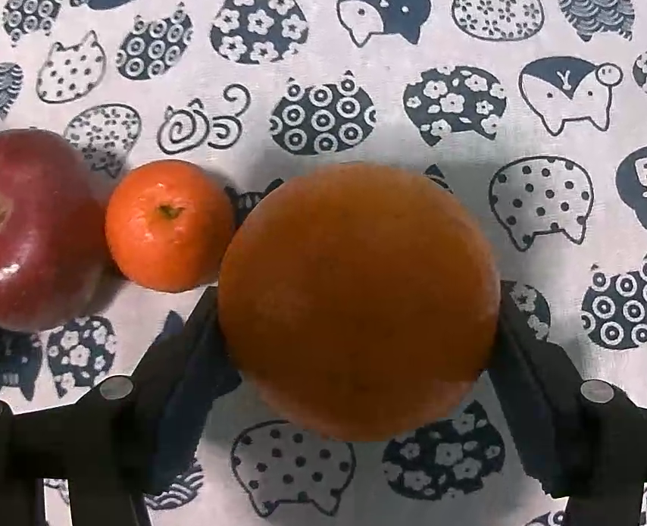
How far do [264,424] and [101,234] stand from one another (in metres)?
0.085

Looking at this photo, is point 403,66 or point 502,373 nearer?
point 502,373

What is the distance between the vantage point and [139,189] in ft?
0.453

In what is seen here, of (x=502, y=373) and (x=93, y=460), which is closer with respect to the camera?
(x=93, y=460)

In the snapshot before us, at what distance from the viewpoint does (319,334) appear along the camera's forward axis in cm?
8.9

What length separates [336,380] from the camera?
9.1 cm

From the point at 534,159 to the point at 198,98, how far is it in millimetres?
136

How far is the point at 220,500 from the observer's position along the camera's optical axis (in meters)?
0.148

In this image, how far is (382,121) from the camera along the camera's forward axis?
0.566 ft

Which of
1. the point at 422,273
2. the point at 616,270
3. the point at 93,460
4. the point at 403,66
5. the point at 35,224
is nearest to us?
the point at 93,460

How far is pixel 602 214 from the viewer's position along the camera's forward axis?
15.3 centimetres

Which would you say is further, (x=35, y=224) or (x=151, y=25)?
(x=151, y=25)

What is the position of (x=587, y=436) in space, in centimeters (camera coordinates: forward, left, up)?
(6.5, -4.2, -3.1)

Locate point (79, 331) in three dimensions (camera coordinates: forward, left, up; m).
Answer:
(0.169, 0.097, -0.031)

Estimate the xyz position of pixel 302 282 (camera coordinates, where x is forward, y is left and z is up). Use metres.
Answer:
(0.089, 0.004, -0.004)

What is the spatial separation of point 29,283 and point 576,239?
0.611ft

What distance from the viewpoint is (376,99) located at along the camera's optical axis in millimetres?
174

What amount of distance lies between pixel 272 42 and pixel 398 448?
16.3 centimetres

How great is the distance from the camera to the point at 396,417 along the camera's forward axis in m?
0.095

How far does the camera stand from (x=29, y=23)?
0.187 m

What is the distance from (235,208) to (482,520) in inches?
5.69

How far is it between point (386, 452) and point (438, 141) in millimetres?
115

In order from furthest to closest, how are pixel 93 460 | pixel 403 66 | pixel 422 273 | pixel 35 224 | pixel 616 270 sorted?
pixel 403 66
pixel 616 270
pixel 35 224
pixel 422 273
pixel 93 460
